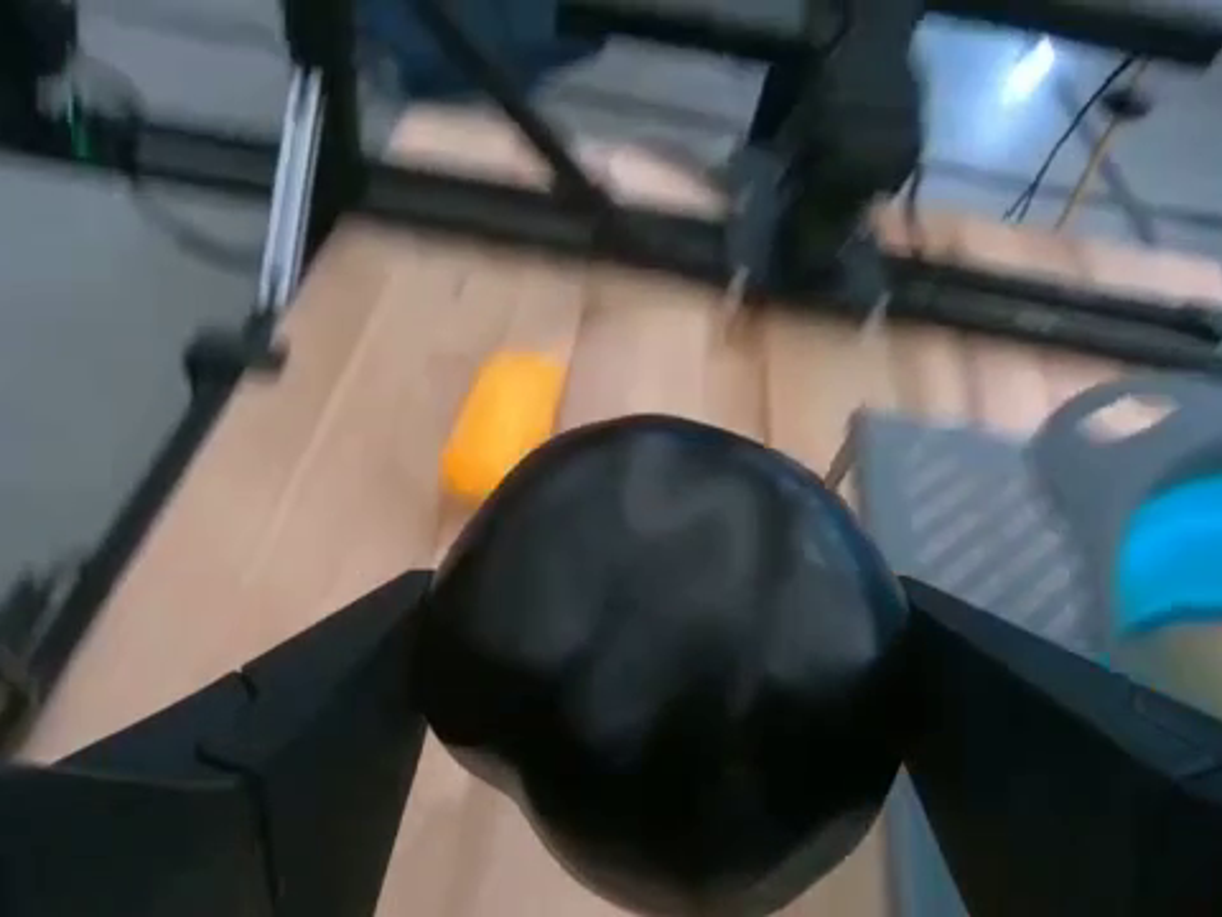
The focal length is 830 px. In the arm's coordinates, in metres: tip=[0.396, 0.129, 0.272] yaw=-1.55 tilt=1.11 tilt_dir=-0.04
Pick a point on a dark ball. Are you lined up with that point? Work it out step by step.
Dark ball: pixel (665, 610)
Spot straight below the gripper: (672, 604)
Error right in the image ≈ -0.006 m
Error up in the image ≈ -0.017 m
Image right, in the arm's axes = (cos(yaw), sin(yaw)) = (cos(-1.55), sin(-1.55)) = (0.021, -1.000)
Image up, in the arm's axes = (-sin(yaw), cos(yaw)) = (1.000, 0.021)
Move = error right * image right + error up * image up = -0.006 * (0.021, -1.000) + (-0.017) * (1.000, 0.021) = (-0.017, 0.006) m
Target = tip + move = (0.396, 0.129) + (-0.017, 0.006) = (0.379, 0.135) m
Distance to move = sqrt((-0.017)^2 + 0.006^2) = 0.018 m
Lined up (within 0.02 m)? 0.018 < 0.02, so yes
